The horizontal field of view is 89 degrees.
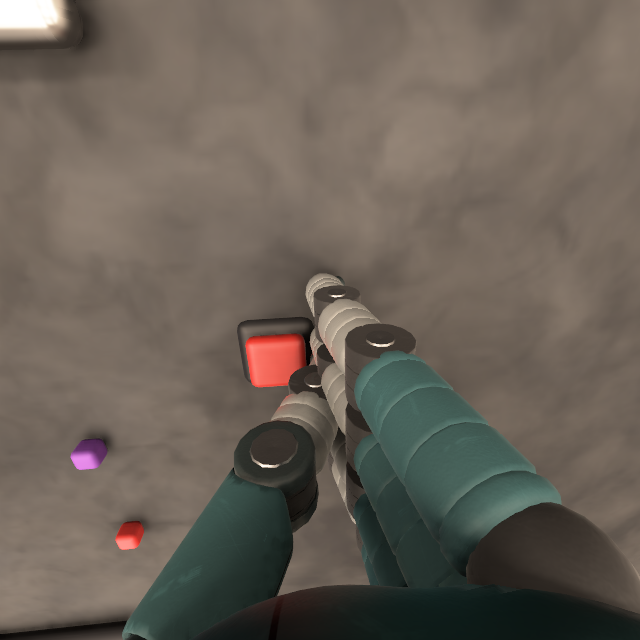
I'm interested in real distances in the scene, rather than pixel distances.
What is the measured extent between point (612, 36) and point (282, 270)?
0.453ft

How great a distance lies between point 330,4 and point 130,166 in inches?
3.29

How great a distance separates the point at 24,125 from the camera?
107mm

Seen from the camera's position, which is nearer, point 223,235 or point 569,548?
point 569,548

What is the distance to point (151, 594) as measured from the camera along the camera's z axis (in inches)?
2.47

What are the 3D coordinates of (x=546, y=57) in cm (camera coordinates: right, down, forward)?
(7.7, -8.9, 11.0)

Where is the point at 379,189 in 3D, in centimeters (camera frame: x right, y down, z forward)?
(2.3, -5.0, 12.4)

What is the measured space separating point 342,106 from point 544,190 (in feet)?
0.28

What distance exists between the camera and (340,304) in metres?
0.10

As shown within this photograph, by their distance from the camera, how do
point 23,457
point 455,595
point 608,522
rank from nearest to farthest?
point 455,595 → point 23,457 → point 608,522

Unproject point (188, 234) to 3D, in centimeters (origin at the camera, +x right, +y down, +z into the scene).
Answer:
(-5.1, -3.3, 12.7)

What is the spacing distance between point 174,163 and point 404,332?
10.0 cm

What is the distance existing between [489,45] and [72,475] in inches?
10.69

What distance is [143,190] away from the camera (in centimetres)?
11.9

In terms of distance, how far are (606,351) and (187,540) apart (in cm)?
20.5

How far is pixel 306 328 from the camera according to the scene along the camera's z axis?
146mm

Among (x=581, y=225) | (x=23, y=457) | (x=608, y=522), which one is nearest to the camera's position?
(x=581, y=225)

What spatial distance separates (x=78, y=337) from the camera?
0.14 meters

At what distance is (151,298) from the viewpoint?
0.14 metres

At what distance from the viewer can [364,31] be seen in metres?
0.10

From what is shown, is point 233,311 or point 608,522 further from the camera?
point 608,522

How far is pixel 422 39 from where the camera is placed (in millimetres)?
105
